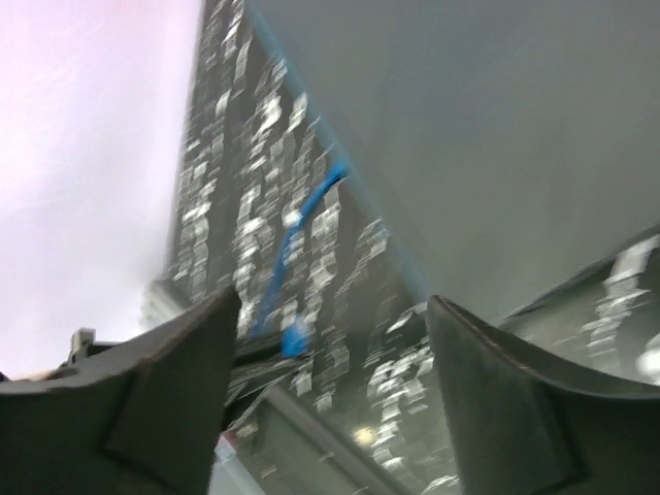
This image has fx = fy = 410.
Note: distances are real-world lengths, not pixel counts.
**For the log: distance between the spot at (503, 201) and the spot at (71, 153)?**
My estimate is 0.636 metres.

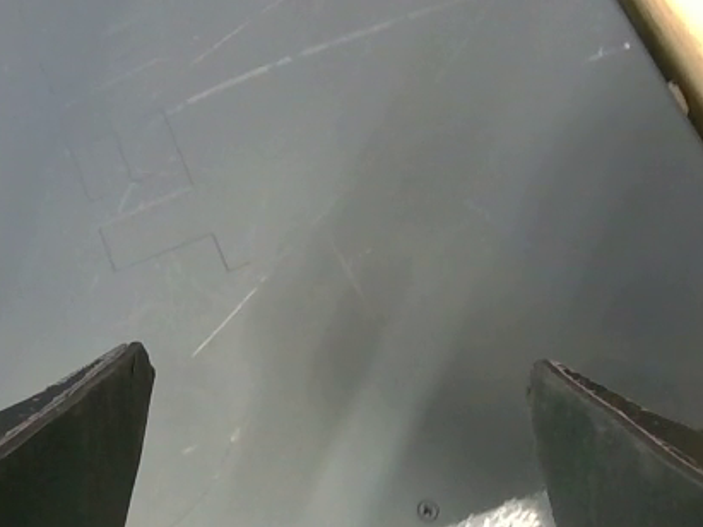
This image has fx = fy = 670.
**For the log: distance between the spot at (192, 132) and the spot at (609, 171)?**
My estimate is 0.123 metres.

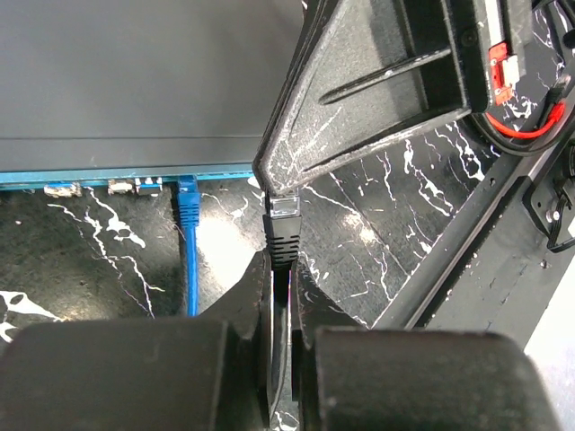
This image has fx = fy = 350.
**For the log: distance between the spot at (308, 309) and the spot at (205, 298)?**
My estimate is 0.166 metres.

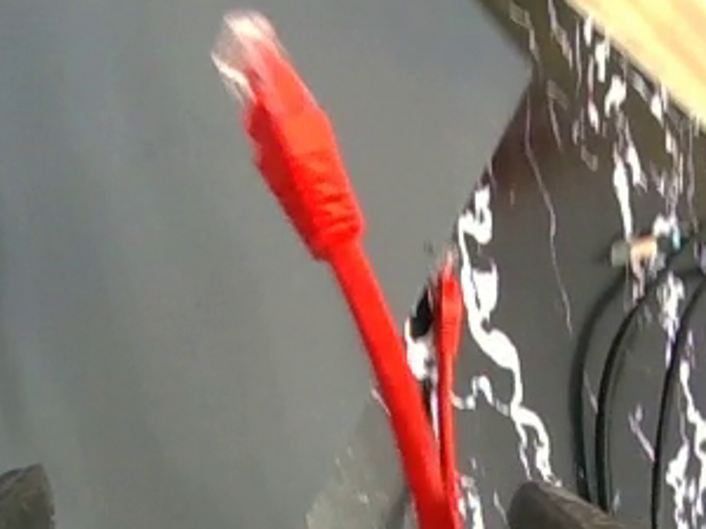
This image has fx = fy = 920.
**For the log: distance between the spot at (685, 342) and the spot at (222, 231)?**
My estimate is 0.311 metres.

